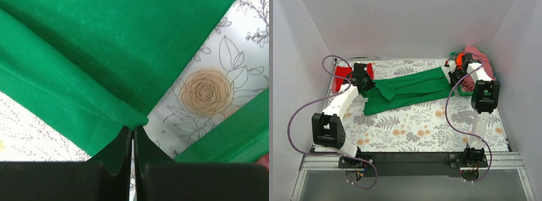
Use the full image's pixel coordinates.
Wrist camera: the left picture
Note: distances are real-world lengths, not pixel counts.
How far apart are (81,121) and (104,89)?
42mm

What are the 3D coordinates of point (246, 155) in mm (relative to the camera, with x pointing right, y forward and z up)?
(59, 113, -29)

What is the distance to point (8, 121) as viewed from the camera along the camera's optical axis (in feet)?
0.67

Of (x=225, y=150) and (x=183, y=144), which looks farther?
(x=183, y=144)

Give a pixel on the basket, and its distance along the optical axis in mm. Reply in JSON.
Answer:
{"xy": [244, 127], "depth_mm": 128}

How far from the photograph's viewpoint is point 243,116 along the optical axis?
145mm

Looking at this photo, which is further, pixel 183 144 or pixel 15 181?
pixel 183 144

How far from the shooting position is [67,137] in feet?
0.65

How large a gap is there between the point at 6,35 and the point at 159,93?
124mm

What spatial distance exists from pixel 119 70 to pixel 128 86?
1.4cm

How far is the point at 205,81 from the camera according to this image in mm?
164

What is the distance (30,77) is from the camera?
0.552ft

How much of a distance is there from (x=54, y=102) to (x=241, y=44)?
0.510ft

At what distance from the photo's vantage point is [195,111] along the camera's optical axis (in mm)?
174

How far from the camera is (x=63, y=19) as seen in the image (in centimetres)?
16.1

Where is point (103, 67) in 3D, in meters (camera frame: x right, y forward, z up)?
(-0.024, 0.168, 0.026)

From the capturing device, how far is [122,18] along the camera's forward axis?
6.08 inches

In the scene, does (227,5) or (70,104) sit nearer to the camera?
(227,5)
